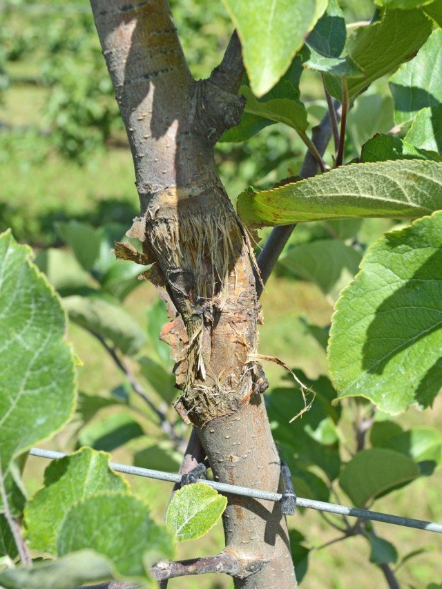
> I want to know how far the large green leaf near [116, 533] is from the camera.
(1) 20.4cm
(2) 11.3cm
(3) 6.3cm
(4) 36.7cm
4
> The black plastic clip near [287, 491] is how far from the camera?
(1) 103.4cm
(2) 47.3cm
2
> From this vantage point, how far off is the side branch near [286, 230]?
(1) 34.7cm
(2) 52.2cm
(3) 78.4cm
2
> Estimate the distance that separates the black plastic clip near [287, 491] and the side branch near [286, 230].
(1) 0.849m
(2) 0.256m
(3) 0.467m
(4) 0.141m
4
